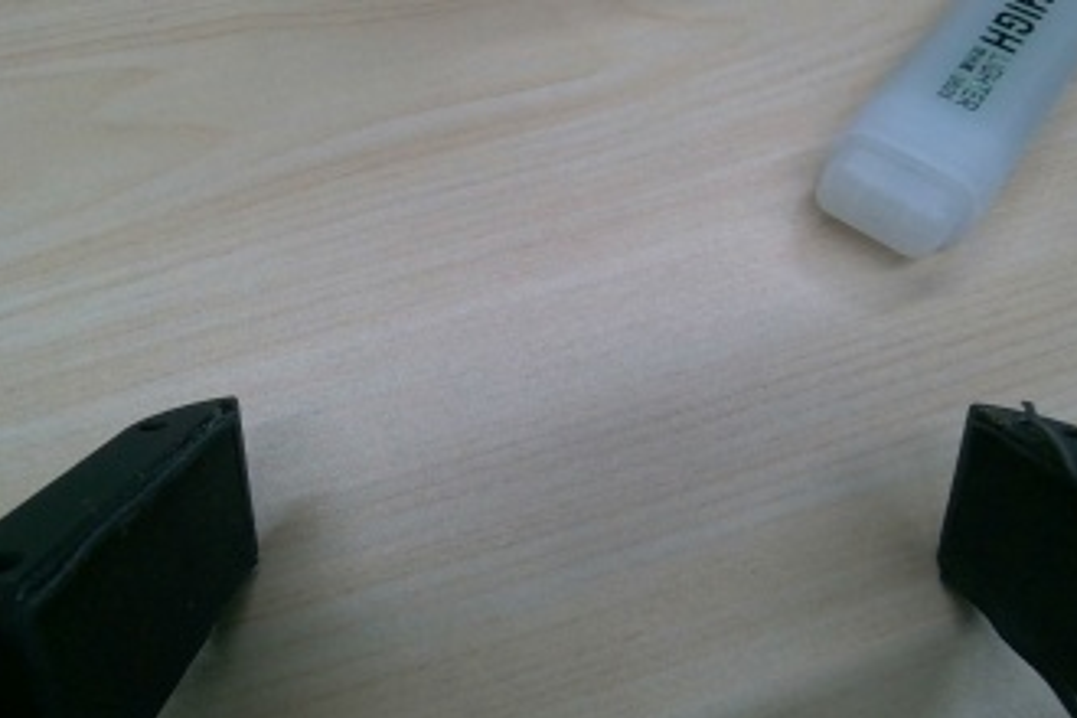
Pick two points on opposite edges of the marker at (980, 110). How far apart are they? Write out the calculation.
Real span ≈ 2.3 cm
Edge pixels: (906, 62), (1026, 141)
Span in pixels = √((1026 - 906)² + (141 - 62)²) = 144 px
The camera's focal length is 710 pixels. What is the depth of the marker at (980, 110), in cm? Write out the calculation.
Depth = focal length × real span / span in pixels = 710 × 2.3 / 144 = 11.3 cm
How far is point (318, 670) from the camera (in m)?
0.10
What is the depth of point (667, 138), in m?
0.13
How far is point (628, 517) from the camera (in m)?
0.10
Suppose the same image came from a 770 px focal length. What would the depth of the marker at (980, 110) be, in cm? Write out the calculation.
Depth = focal length × real span / span in pixels = 770 × 2.3 / 144 = 12.3 cm
